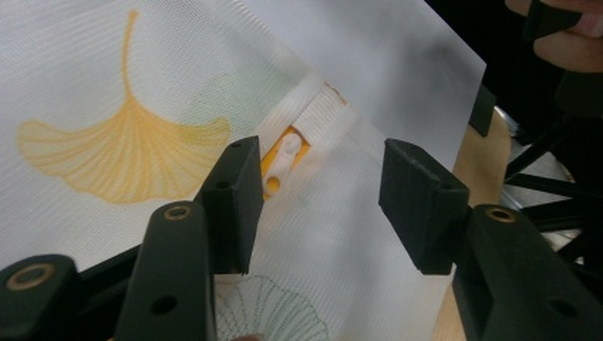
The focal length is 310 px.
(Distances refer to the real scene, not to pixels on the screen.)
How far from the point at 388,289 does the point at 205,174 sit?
8.2 cm

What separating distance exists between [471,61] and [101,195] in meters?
0.218

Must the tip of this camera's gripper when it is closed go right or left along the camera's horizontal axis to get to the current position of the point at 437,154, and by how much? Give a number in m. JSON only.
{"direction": "right", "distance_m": 0.060}

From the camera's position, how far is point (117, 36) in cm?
10.4

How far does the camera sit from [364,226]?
0.124 metres

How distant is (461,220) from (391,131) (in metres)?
0.080

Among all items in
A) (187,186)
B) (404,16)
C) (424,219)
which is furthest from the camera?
(404,16)

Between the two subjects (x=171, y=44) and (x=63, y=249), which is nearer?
(x=63, y=249)

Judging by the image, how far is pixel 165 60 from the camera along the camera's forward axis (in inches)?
4.28

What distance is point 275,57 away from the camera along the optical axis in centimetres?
13.0

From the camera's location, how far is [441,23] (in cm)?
19.9

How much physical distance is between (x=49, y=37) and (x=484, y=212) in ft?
0.440

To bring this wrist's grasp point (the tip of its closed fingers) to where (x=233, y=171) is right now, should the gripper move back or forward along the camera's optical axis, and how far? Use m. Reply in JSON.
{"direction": "back", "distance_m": 0.039}

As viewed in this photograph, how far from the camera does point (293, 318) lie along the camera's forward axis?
0.102m

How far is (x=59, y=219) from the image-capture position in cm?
8.3

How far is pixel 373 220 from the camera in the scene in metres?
0.126

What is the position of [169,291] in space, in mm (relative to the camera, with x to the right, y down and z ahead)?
(-19, 18, 44)

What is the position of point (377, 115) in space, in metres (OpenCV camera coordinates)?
(0.036, -0.026, 0.147)

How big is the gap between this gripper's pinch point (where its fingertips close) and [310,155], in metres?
0.015

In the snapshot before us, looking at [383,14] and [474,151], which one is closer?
[383,14]

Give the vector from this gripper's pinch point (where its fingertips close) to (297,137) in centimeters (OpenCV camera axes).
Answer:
(-1.1, -1.5, 1.0)

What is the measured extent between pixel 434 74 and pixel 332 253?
0.126 m

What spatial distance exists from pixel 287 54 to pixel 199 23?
3.7 cm

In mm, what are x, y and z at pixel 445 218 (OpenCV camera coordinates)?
(35, 12, 75)

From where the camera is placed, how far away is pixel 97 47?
0.329ft

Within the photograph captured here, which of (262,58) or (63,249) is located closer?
(63,249)

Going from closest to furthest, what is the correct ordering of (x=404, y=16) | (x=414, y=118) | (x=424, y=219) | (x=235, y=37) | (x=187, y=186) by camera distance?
(x=424, y=219) < (x=187, y=186) < (x=235, y=37) < (x=414, y=118) < (x=404, y=16)
